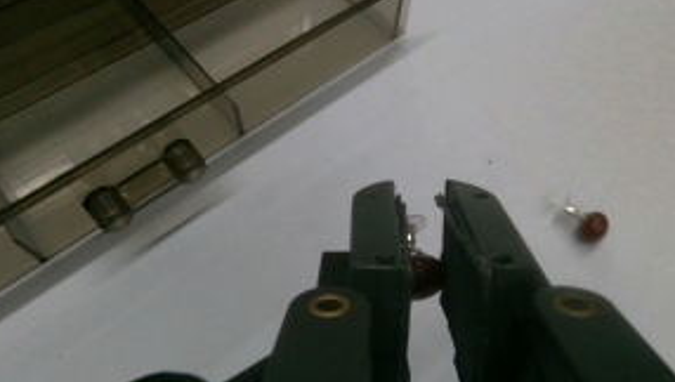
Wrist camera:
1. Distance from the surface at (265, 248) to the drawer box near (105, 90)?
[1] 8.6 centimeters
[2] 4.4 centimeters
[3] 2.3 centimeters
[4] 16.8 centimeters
1
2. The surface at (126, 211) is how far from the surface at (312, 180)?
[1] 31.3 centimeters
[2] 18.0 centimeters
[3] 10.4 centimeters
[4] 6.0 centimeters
4
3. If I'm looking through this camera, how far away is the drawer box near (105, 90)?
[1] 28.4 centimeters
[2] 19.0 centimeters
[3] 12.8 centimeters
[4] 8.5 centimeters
2
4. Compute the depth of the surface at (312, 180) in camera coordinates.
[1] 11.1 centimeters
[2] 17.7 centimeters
2
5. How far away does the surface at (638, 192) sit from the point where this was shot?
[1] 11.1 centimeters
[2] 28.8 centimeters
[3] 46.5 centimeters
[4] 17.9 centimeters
4
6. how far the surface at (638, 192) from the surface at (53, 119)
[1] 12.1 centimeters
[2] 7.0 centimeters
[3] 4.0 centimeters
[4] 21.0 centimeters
4
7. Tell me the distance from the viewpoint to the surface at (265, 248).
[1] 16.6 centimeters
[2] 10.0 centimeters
1
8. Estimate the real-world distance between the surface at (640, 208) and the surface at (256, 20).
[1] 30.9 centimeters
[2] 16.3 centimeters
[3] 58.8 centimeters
2
